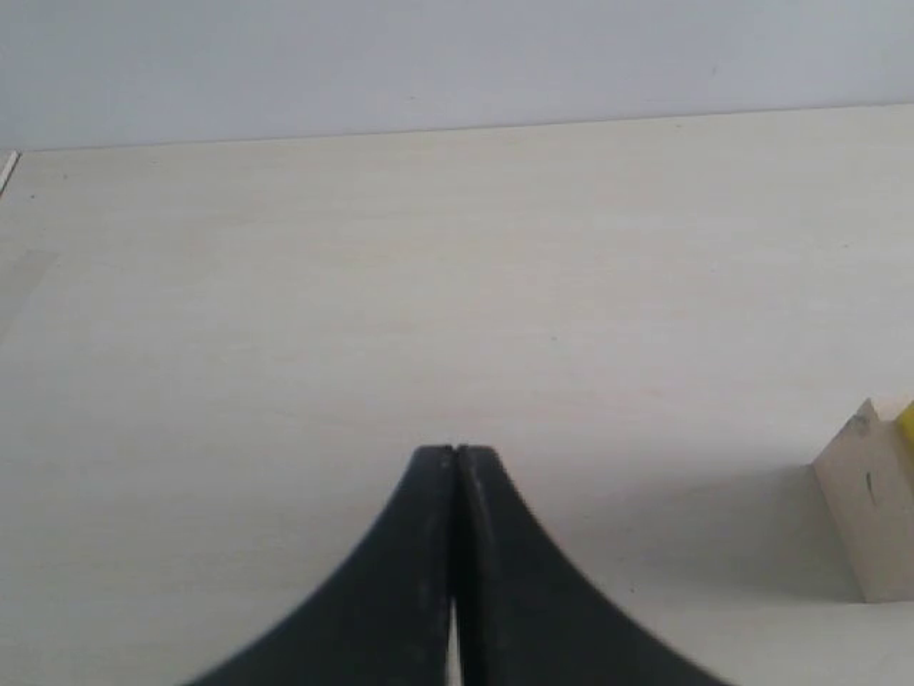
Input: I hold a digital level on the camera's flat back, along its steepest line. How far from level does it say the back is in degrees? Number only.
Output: 35
